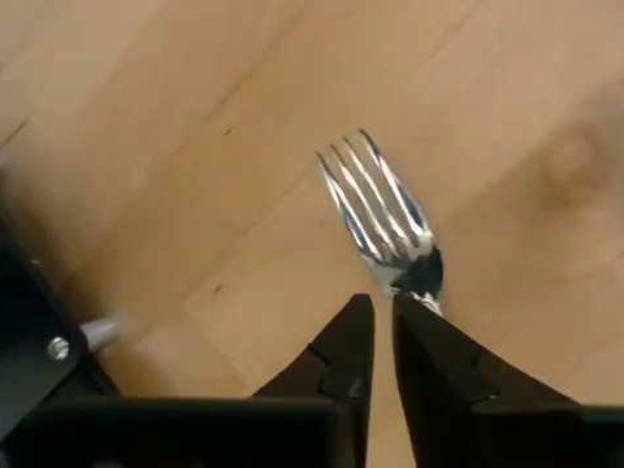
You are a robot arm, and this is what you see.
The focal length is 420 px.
Operator: What is the distance between the camera and the fork at column 380, row 225?
Robot: ~18.7 cm
Operator: Find the distance between the point at column 445, row 373 and the camera.
Robot: ~6.5 cm
Operator: how far away is the point at column 455, row 163 from the camera in this shot
Robot: ~18.0 cm
Operator: distance from camera to the point at column 369, row 330?
Robot: ~8.5 cm
Operator: How far away does the point at column 493, row 242 sit from the point where this was shot?
Robot: ~17.7 cm
Operator: Of the point at column 313, row 364 and the point at column 477, row 138, which lies nearer to the camera?
Robot: The point at column 313, row 364
Operator: How much distance separates the camera from the point at column 364, row 219?
Robot: ~18.8 cm
